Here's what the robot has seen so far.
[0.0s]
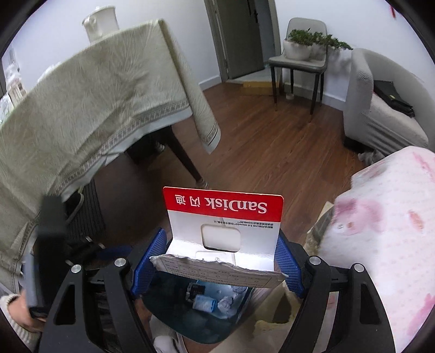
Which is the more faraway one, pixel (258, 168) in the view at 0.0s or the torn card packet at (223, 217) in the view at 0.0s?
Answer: Pixel (258, 168) in the view at 0.0s
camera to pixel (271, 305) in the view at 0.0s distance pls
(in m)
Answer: Roughly 0.438 metres
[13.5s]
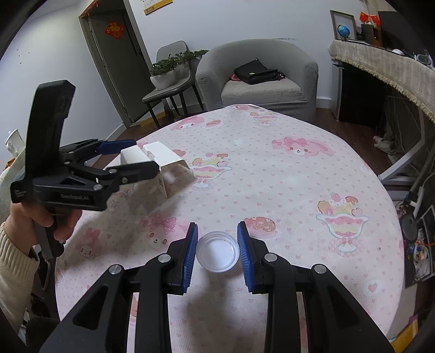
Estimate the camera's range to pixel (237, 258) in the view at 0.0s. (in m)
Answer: Roughly 0.102 metres
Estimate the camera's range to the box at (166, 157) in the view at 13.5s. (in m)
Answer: Roughly 0.184 metres
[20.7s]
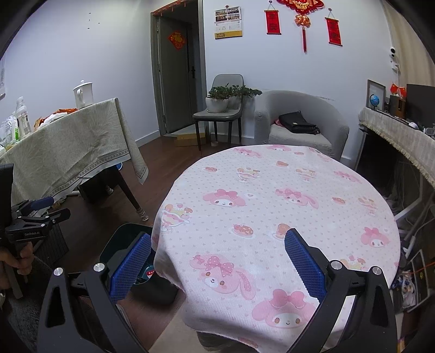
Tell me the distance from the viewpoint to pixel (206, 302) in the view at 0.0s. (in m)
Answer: Roughly 0.461 metres
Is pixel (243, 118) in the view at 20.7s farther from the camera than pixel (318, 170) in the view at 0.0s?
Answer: Yes
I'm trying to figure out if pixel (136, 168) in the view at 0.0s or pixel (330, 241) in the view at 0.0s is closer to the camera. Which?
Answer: Pixel (330, 241) in the view at 0.0s
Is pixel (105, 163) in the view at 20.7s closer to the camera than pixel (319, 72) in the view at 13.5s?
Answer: Yes
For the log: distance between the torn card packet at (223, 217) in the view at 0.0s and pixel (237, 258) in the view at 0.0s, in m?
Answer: Roughly 0.031 metres
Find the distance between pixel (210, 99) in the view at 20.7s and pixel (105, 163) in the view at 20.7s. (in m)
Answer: Roughly 1.142 metres
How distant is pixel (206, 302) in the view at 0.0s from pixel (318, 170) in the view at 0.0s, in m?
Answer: Roughly 0.792 metres
